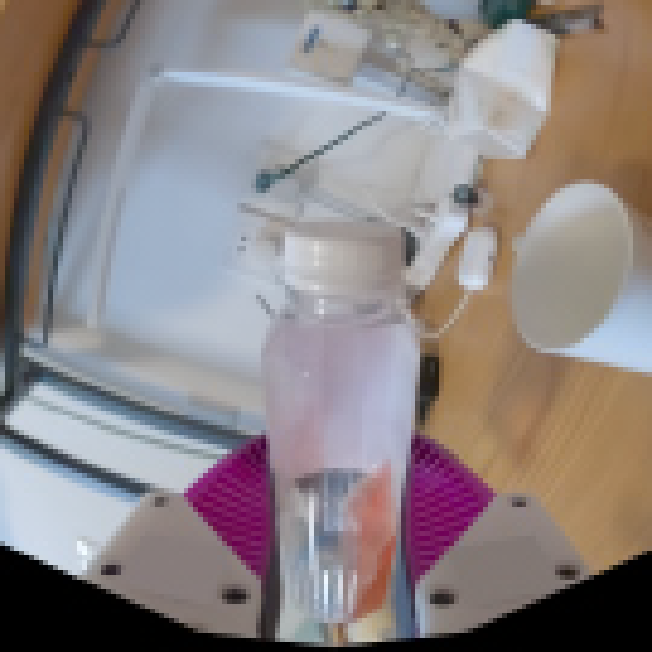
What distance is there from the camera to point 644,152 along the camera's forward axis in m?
0.195

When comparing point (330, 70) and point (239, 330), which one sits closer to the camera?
point (330, 70)

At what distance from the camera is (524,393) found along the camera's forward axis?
28.1 centimetres

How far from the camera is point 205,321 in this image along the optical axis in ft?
1.885

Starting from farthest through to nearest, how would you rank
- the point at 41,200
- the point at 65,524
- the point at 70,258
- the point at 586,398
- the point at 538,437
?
the point at 65,524 > the point at 70,258 > the point at 41,200 > the point at 538,437 > the point at 586,398

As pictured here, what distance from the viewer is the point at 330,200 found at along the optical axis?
1.745 ft

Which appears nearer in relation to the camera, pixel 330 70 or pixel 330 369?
pixel 330 369

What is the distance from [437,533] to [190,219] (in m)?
0.513

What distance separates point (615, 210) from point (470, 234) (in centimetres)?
24.0

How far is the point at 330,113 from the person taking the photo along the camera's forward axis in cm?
49.3

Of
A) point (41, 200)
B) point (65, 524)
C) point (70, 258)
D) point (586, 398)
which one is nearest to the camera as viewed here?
point (586, 398)

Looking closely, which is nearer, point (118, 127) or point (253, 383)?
point (118, 127)

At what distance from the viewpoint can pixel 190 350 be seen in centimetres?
58.9

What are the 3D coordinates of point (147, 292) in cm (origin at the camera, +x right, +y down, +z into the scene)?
(-24.9, -4.1, 55.2)

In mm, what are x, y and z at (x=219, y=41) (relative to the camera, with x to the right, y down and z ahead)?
(-143, -365, 447)

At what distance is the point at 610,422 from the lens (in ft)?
0.643

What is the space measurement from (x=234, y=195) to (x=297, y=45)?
20.8 centimetres

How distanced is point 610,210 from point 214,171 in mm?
473

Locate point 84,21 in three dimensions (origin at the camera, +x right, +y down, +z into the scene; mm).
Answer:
(-272, -318, 311)

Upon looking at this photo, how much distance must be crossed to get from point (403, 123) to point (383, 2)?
19.1cm

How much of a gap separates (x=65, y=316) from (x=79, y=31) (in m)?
0.405

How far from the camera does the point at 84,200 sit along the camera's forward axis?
0.498 meters

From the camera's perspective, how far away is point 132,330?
57.0 centimetres
